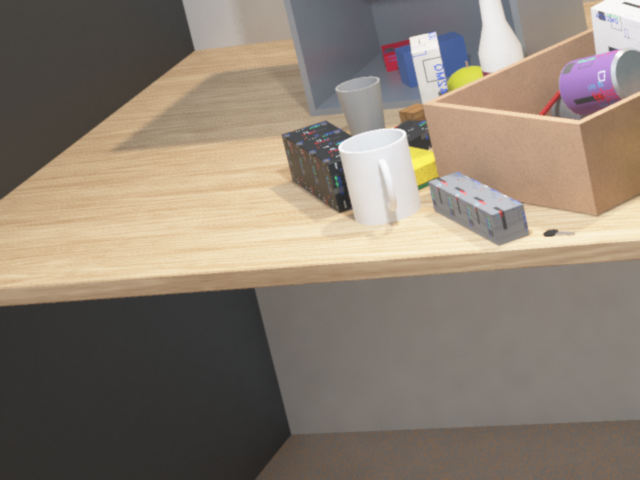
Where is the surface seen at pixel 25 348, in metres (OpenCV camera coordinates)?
(-0.458, 0.169, 3.469)

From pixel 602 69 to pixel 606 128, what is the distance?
0.463 feet

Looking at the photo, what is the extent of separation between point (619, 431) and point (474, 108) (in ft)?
4.183

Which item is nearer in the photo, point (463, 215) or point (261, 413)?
point (463, 215)

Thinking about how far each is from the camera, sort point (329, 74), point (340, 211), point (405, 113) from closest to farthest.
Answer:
1. point (340, 211)
2. point (405, 113)
3. point (329, 74)

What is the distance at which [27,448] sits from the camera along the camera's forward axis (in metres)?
3.452

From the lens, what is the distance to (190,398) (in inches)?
155.64

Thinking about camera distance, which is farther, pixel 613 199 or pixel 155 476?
pixel 155 476

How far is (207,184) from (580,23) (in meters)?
0.684

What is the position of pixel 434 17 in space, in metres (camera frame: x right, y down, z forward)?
(0.187, -0.364, 3.654)

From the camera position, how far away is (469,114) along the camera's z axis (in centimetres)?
289.2

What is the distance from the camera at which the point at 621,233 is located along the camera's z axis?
269.3cm

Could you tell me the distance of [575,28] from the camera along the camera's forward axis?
350.5 centimetres

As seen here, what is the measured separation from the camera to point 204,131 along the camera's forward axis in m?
3.542

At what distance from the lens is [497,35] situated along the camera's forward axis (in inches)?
119.97

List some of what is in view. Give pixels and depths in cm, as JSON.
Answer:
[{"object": "cup", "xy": [362, 104], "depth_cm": 319.4}, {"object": "box", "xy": [479, 208], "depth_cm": 276.7}]

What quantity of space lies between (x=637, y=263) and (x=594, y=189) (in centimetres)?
118.4

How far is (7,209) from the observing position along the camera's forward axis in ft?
11.085
